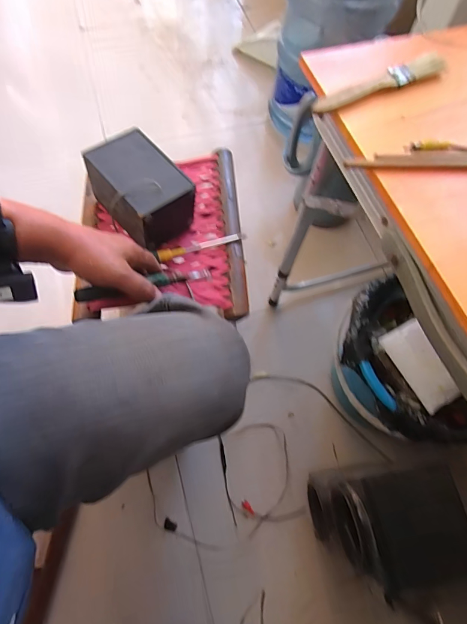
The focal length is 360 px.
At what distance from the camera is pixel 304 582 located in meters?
0.607

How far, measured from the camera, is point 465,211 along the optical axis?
0.293 meters

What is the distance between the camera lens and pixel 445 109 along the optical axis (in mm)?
335

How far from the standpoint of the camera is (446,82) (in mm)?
344

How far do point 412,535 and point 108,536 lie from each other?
0.513 meters

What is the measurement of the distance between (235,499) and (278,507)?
0.266 ft

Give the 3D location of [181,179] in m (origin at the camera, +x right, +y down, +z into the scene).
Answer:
(-0.072, -0.185, 0.493)

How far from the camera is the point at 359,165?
297 millimetres

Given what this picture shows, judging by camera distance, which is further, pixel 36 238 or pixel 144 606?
pixel 144 606

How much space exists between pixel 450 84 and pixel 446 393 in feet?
1.318

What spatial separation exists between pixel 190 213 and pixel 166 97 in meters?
0.880

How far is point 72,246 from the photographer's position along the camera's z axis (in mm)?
354

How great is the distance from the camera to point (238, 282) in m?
0.540

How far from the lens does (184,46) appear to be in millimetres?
1175

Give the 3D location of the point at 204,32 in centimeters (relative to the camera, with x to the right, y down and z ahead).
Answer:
(-11.1, -104.4, 131.3)

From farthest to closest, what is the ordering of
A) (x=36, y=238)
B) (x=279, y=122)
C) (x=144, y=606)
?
(x=279, y=122)
(x=144, y=606)
(x=36, y=238)

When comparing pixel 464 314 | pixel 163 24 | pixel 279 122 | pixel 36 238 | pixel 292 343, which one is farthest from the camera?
pixel 163 24

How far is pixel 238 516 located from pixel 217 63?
4.264 ft

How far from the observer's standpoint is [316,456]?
0.712 m

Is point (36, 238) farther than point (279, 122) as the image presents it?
No

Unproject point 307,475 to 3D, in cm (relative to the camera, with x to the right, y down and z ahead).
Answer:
(14.4, 32.1, 70.3)

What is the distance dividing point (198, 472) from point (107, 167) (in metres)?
0.568
